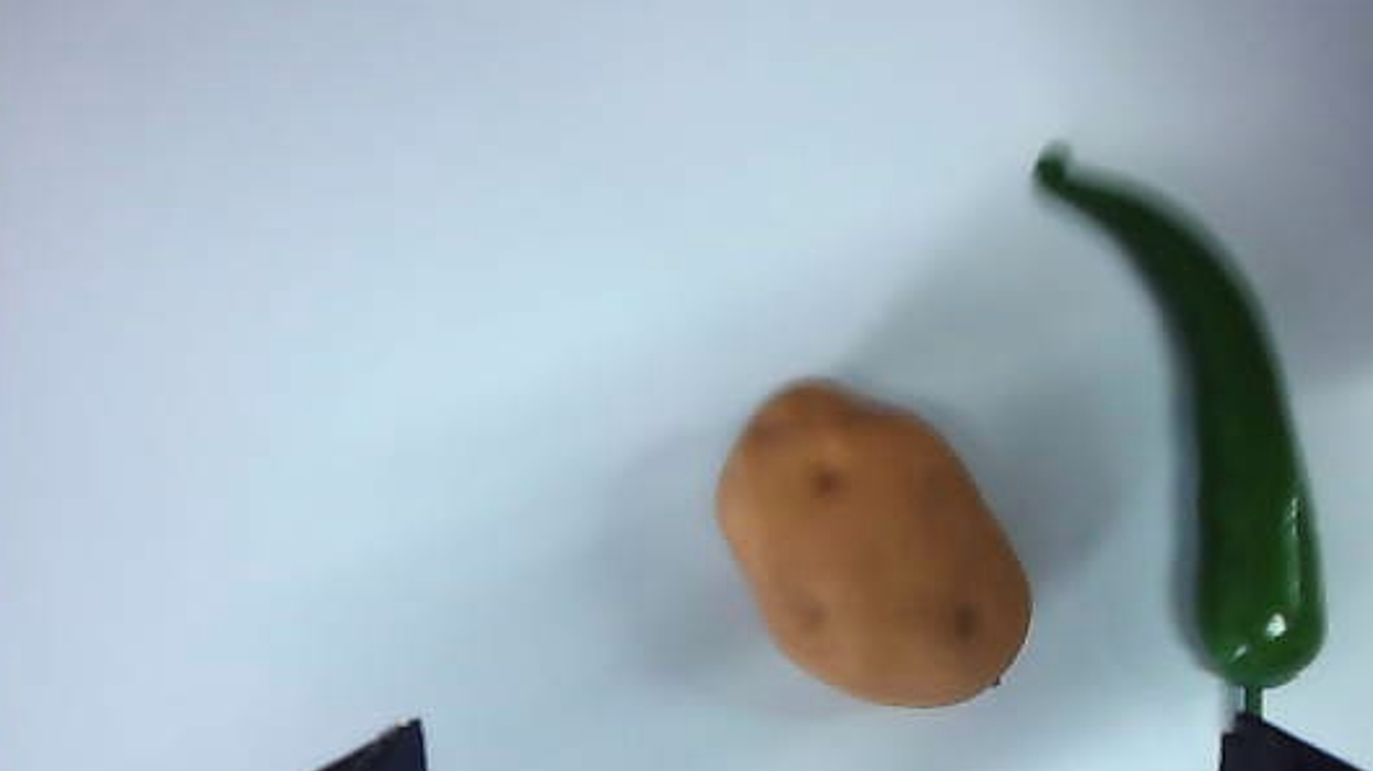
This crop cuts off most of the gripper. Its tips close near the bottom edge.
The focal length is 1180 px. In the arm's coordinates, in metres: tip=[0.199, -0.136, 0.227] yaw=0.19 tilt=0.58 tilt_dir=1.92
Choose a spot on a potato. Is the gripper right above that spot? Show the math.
Potato: at (870, 546)
Where the gripper would land: (905, 768)
Error right in the image ≈ -0.004 m
Error up in the image ≈ 0.050 m
Image right, in the arm's axes = (cos(yaw), sin(yaw)) = (cos(0.19), sin(0.19)) = (0.982, 0.189)
Image up, in the arm's axes = (-sin(yaw), cos(yaw)) = (-0.189, 0.982)
Move = error right × image right + error up × image up = -0.004 × (0.982, 0.189) + 0.050 × (-0.189, 0.982) = (-0.013, 0.048) m
Target = tip + move = (0.199, -0.136) + (-0.013, 0.048) = (0.186, -0.088) m
Distance to move = √((-0.013)² + 0.048²) = 0.050 m
Lined up (within 0.02 m)? 0.050 ≥ 0.02, so no
